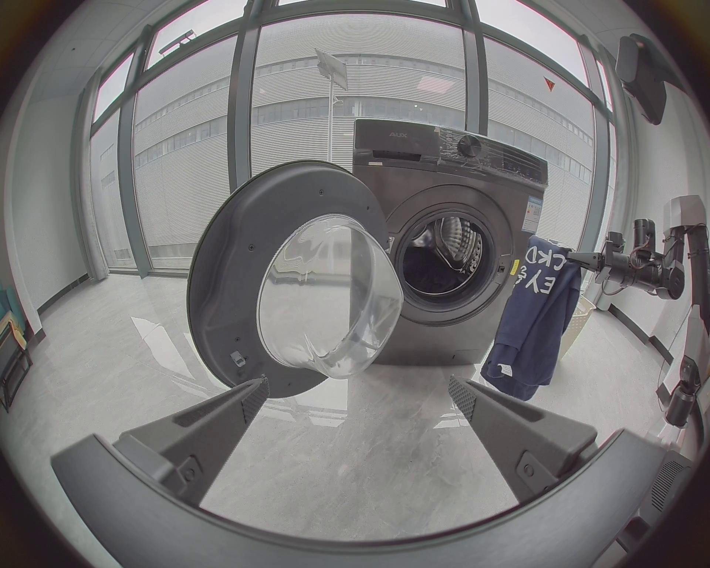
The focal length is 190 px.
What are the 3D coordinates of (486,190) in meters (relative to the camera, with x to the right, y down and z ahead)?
(0.356, -0.252, 0.424)

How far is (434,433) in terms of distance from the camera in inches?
19.48

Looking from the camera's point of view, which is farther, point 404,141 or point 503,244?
point 503,244

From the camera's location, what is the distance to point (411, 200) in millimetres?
470

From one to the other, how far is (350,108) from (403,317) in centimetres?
122.8

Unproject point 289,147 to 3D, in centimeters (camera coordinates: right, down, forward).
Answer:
(-41.8, -87.3, 103.8)

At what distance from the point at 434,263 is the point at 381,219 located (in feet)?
1.35

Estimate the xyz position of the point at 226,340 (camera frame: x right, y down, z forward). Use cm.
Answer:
(-16.3, 7.2, 21.1)

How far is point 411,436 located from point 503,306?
1.786ft

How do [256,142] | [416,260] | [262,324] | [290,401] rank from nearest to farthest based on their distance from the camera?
1. [262,324]
2. [290,401]
3. [416,260]
4. [256,142]

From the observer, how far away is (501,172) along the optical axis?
0.39 metres

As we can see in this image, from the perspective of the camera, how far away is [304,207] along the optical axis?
0.815 ft

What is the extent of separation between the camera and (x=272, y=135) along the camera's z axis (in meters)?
1.00

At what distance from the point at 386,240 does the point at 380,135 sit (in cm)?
26.2

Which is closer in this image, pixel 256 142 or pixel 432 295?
pixel 432 295

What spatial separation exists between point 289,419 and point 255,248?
0.59m

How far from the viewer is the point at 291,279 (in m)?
0.27

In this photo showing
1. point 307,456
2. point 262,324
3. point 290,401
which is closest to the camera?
point 262,324

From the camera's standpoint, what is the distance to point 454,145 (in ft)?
1.25

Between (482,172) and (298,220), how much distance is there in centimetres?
48.2

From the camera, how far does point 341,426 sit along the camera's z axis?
527 millimetres

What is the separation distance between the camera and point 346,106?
2.990ft

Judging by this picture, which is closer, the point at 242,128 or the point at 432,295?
the point at 432,295
